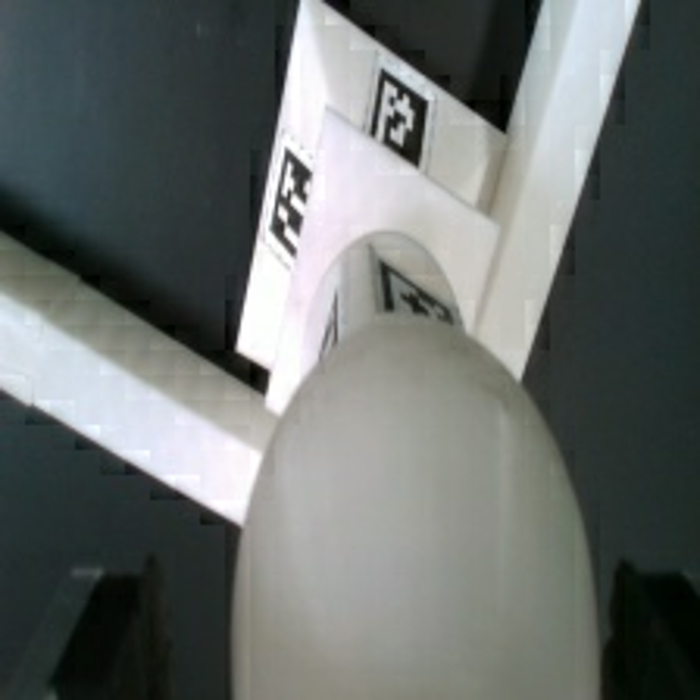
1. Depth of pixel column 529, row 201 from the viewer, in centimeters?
17.8 centimeters
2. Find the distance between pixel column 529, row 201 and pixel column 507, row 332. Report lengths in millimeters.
28 millimeters
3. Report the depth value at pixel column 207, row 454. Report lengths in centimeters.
18.7 centimeters
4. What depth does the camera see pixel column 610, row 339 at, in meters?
0.222 meters
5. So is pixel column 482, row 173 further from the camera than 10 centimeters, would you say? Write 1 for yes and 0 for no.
1
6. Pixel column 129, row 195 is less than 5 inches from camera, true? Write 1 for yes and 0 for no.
0
